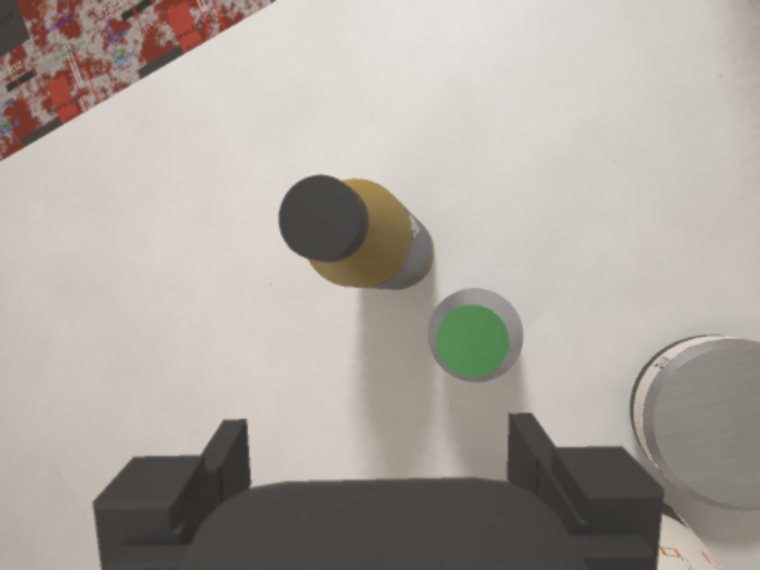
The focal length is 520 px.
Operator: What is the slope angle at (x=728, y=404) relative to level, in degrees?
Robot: 0°.
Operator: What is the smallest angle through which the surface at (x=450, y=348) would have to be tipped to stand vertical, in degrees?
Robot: 90°.
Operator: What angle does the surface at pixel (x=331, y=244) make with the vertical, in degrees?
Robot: 90°.
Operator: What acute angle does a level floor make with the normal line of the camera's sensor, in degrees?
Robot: 78°.
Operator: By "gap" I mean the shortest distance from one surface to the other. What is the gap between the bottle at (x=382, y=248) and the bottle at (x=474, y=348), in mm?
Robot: 22 mm.
